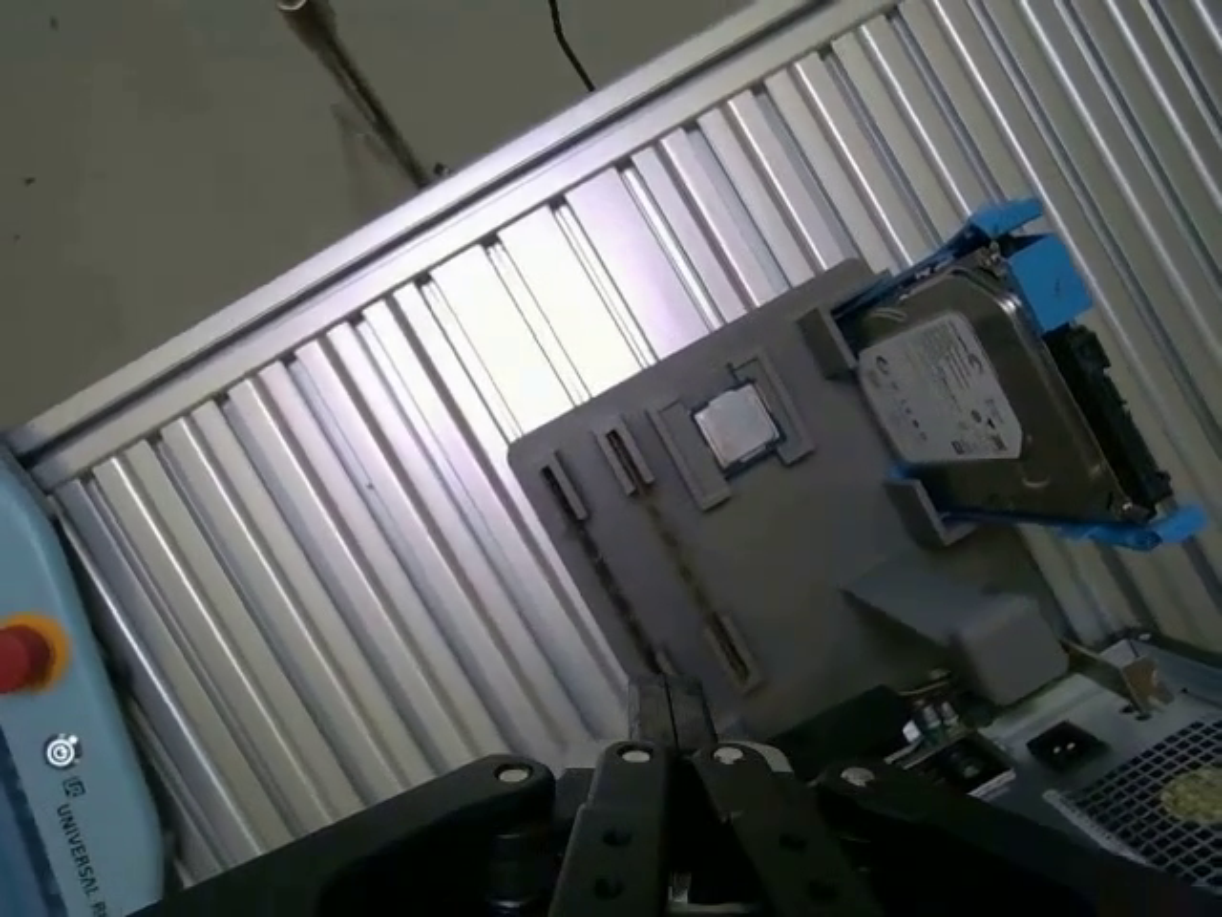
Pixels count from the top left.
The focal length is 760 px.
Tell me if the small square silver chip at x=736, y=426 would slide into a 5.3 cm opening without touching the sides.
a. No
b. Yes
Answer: b. Yes
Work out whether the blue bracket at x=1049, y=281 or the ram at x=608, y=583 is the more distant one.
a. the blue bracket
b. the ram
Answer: b. the ram
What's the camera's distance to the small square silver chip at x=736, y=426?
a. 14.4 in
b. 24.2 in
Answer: a. 14.4 in
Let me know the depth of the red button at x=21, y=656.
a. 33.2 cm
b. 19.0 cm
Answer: a. 33.2 cm
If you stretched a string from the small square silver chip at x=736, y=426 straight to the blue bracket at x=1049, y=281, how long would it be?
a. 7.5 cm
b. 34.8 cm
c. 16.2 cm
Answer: c. 16.2 cm
